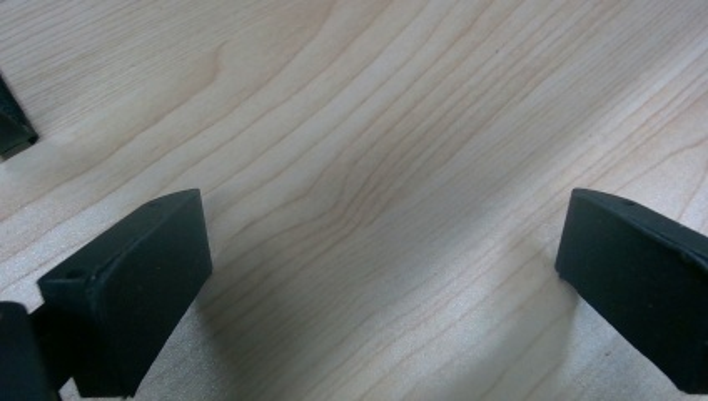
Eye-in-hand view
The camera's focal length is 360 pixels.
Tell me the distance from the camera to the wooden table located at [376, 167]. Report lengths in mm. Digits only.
142
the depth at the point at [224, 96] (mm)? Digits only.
154
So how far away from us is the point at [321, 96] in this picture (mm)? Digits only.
156
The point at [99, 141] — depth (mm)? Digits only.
142
